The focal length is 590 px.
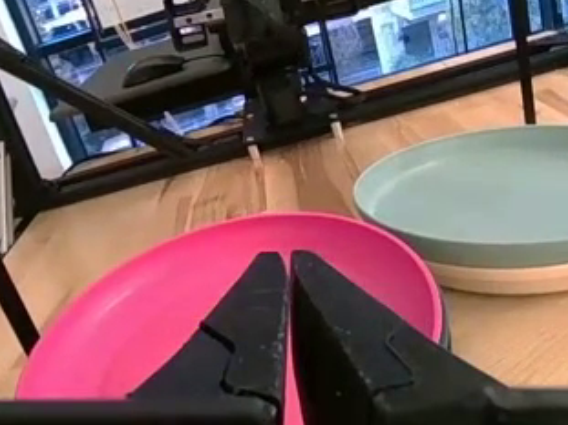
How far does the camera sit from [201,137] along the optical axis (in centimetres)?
80.2

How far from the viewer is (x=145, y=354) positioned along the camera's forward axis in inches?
12.72

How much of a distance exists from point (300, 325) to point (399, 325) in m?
0.017

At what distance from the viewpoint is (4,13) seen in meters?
3.315

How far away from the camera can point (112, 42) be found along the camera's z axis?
3297mm

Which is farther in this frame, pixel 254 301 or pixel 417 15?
pixel 417 15

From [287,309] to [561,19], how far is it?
3858 mm

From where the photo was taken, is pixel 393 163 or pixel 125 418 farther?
pixel 393 163

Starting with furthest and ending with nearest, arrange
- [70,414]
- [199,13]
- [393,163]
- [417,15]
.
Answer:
[417,15]
[199,13]
[393,163]
[70,414]

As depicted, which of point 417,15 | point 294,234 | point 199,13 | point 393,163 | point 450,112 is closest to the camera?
point 294,234

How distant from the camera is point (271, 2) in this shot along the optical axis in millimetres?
518

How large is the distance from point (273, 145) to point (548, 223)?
44.4 centimetres

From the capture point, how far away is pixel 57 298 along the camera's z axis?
54.2cm

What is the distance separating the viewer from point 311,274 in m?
0.093

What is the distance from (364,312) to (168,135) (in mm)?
726

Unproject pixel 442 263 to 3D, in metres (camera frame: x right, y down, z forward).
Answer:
(0.081, 0.026, 0.316)

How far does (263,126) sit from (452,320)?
501 millimetres

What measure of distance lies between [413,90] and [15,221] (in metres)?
0.559

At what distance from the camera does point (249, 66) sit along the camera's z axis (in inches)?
28.74

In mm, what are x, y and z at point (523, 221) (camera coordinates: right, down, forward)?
(138, 5, 357)

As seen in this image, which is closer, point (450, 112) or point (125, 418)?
point (125, 418)

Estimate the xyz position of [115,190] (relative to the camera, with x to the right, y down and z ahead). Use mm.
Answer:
(-226, -30, 775)

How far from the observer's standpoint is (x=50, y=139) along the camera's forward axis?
11.425ft
